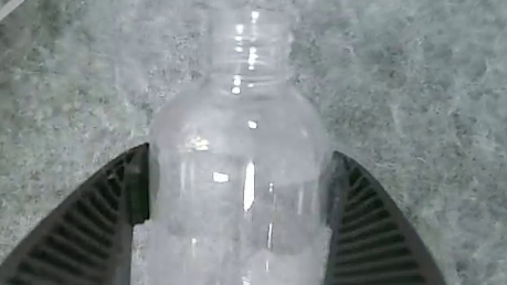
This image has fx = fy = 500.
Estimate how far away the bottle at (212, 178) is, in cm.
13.4
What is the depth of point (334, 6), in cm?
17.9
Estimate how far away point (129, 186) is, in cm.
11.9
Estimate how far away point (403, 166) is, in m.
0.173
